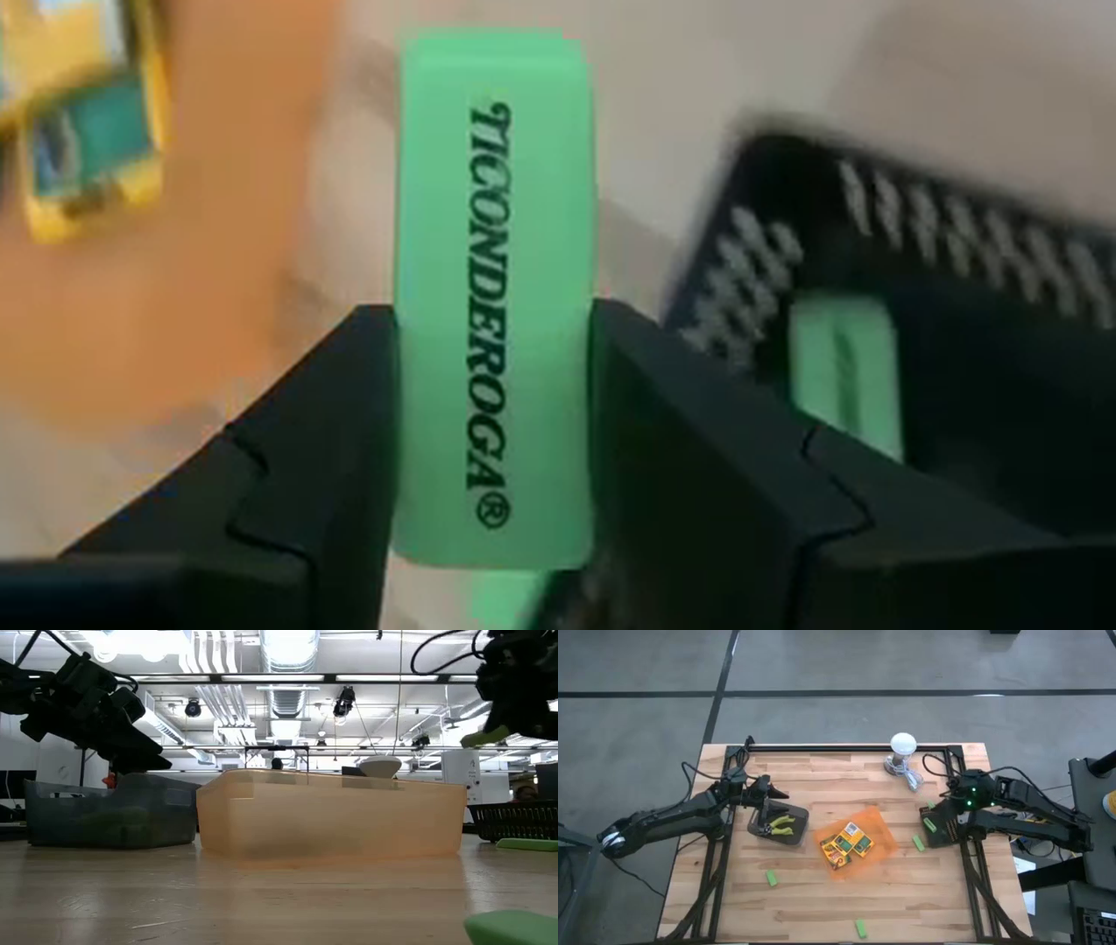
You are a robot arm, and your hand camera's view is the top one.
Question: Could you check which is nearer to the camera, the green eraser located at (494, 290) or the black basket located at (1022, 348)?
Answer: The green eraser.

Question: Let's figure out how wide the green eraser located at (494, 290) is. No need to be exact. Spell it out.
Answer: Twenty millimetres.

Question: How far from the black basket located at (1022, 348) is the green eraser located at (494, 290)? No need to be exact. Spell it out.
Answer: One hundred sixty-four millimetres.

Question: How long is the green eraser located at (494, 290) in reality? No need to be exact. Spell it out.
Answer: Fifty-six millimetres.

